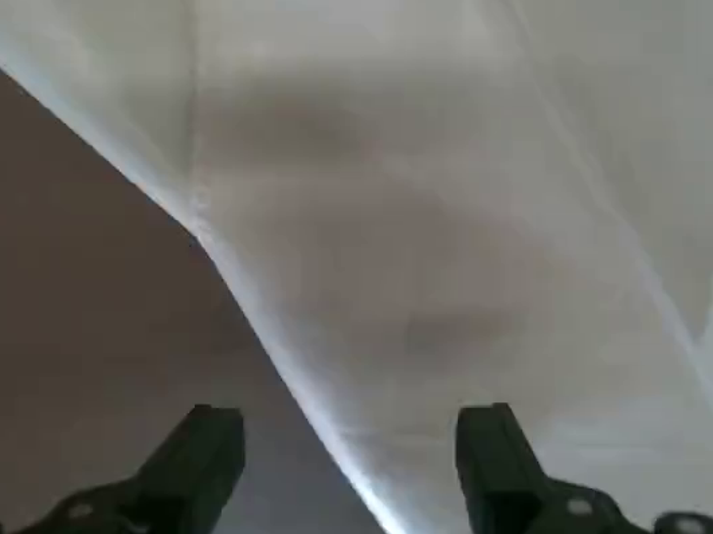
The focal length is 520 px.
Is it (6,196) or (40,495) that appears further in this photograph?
(40,495)

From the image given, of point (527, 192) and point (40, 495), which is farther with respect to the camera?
point (40, 495)

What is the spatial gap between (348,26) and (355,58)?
1.1 centimetres

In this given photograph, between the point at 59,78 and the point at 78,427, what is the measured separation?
15.5 cm

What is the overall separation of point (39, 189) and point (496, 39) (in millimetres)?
187

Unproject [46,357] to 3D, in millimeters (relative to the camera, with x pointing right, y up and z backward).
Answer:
(-136, -40, -236)

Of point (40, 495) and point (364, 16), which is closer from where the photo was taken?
point (364, 16)

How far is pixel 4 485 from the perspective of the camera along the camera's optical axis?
0.259 metres

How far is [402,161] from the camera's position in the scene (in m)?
0.206

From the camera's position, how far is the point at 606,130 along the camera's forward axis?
20.4 centimetres

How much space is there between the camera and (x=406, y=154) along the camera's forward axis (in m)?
0.205

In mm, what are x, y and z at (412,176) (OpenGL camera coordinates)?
(23, 37, -208)

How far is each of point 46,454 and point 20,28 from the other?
0.187 meters

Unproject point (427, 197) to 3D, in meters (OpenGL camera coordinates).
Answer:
(0.029, 0.028, -0.211)

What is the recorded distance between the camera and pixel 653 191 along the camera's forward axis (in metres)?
0.215

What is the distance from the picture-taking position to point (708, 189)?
8.50 inches

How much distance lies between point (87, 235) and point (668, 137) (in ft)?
0.799

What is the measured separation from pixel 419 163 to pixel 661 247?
0.119m

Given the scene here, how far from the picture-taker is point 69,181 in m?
0.209

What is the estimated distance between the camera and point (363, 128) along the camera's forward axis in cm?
20.1

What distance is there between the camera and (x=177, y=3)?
0.182m
